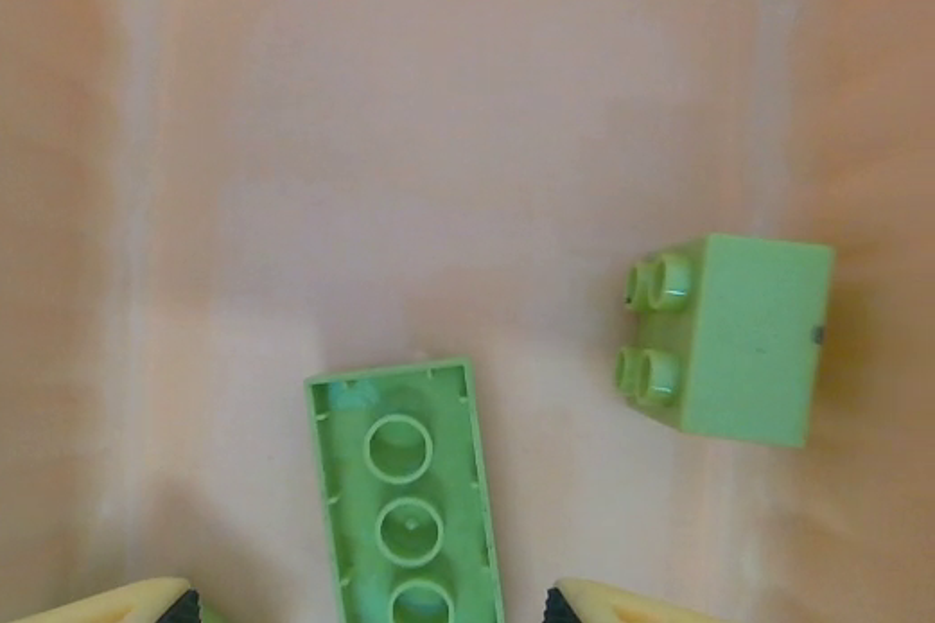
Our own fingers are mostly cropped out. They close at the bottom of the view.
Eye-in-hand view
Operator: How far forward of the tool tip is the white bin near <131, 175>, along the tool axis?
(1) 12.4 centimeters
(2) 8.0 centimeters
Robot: (2)
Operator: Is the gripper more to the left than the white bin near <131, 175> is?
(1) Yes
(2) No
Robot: (2)
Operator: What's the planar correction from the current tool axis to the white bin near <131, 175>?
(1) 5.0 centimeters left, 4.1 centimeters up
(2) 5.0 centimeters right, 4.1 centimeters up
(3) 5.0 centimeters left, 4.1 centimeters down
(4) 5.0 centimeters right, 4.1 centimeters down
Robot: (1)
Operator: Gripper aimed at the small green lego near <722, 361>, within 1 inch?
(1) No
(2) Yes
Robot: (1)
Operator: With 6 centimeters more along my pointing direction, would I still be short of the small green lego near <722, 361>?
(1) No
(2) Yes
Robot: (1)
